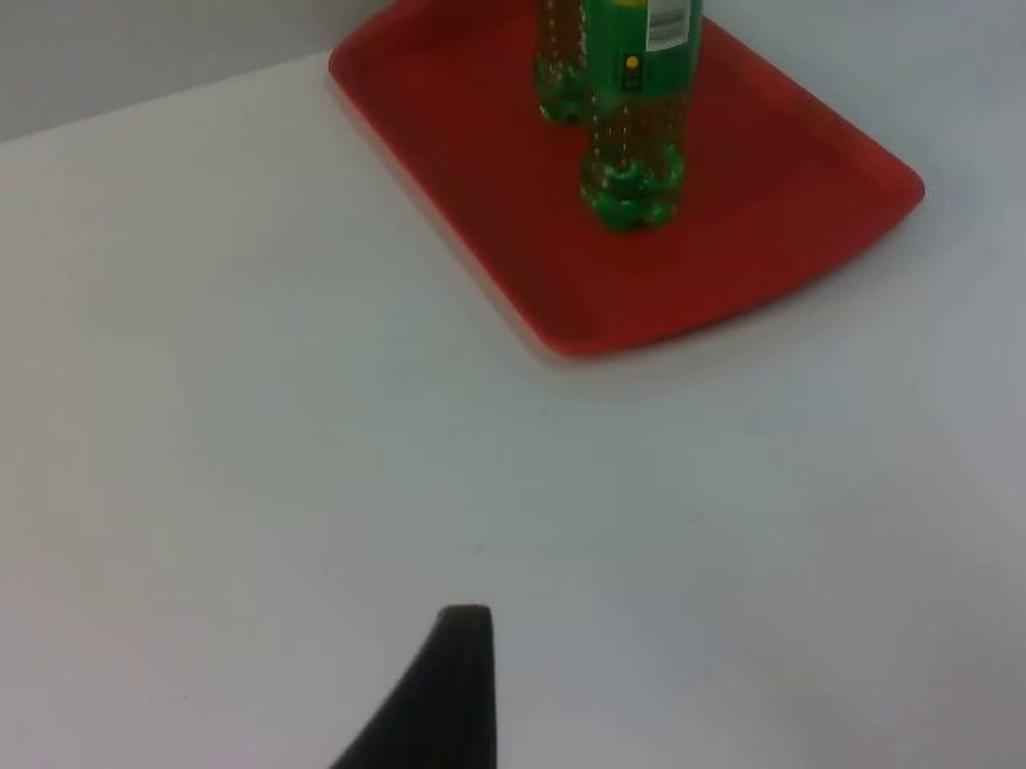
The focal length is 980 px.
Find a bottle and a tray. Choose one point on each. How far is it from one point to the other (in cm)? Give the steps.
Bottle: at (643, 40), depth ≈ 48.7 cm
Tray: at (792, 193), depth ≈ 60.1 cm
Gap across the image ≈ 11.7 cm
Depth gap = 60.1 − 48.7 = 11.4 cm
Distance = √(gap across the image² + depth gap²) = √(11.7² + 11.4²) = 16.3 cm
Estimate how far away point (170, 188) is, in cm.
63.8
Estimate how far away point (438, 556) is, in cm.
45.4
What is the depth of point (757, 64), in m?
0.671
